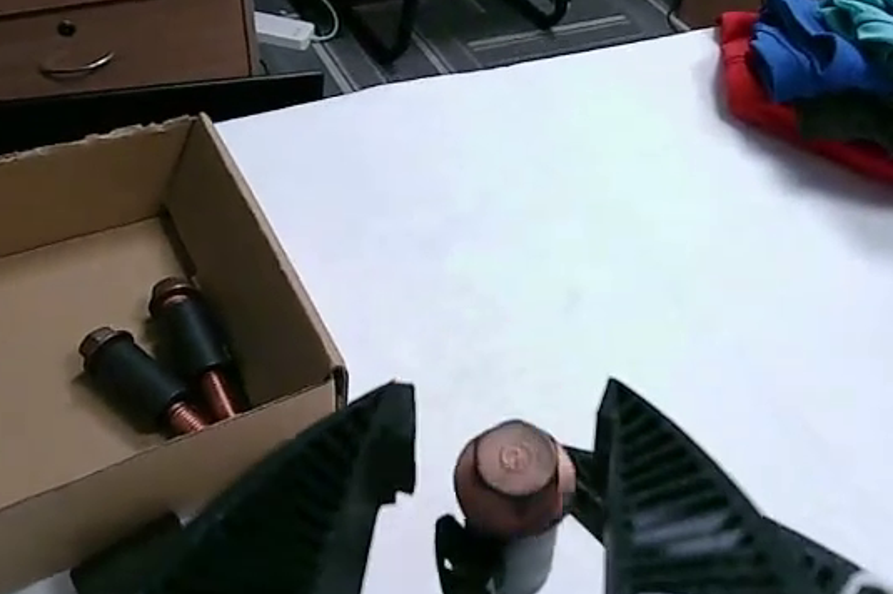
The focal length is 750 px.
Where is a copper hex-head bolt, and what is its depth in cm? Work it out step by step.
Position in the image: (124, 371)
Edges: (120, 406), (160, 365)
Size in pixels = sqrt((160 - 120)**2 + (406 - 365)**2) = 57 px
Actual size ~ 2.3 cm
Depth = focal length * actual size / size in pixels = 750 * 2.3 / 57 = 30.3 cm
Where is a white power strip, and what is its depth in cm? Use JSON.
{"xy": [286, 32], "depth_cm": 202.8}
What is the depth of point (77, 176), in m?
0.344
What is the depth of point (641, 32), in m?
2.226
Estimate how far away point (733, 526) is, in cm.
9.2
